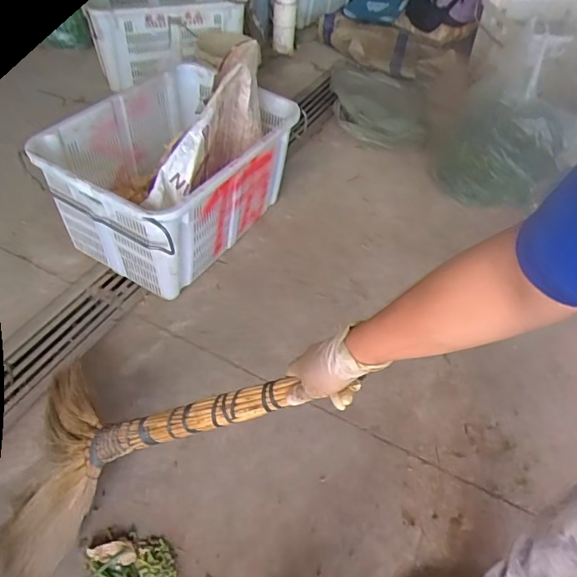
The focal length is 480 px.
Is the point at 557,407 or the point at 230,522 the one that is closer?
the point at 230,522

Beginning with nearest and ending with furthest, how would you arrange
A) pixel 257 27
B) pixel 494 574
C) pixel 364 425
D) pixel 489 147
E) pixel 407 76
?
pixel 494 574 → pixel 364 425 → pixel 489 147 → pixel 257 27 → pixel 407 76

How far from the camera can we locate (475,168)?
1.68m

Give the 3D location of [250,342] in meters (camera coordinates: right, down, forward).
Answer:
(-0.099, 0.140, 1.264)

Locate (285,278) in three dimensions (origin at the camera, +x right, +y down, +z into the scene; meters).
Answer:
(-0.009, -0.028, 1.430)

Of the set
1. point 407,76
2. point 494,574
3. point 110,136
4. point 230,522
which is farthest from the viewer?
point 407,76

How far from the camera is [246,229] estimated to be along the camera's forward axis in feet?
4.63

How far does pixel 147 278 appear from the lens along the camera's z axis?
1.25 m

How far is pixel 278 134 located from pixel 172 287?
0.50 meters

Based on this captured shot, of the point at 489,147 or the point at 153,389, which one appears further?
the point at 489,147

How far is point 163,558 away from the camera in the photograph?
92.9 cm

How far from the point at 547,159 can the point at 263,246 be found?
955mm

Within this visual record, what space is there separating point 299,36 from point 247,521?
2.08 meters

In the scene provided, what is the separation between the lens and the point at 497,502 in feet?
3.54

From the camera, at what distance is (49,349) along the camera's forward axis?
1.23m

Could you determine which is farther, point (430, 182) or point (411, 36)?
point (411, 36)

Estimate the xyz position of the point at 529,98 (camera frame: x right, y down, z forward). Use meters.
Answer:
(0.826, -0.651, 1.663)

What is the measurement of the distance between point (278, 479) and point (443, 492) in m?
0.37

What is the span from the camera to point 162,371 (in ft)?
3.89

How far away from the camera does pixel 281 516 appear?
101.5 centimetres

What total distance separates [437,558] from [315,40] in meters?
2.10

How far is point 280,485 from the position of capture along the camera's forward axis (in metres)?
1.05

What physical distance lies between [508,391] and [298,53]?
5.621 feet
